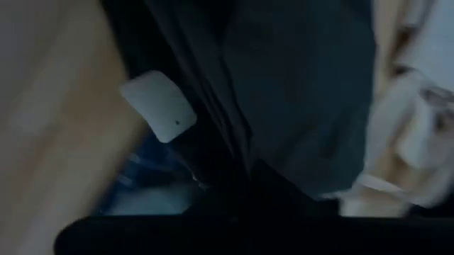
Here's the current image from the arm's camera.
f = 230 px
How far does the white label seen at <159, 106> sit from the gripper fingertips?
Roughly 100 mm
